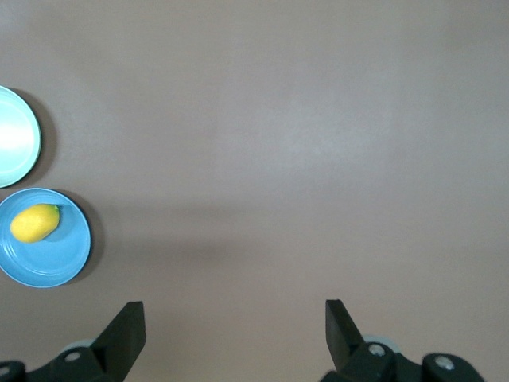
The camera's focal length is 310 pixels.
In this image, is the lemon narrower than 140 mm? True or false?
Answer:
true
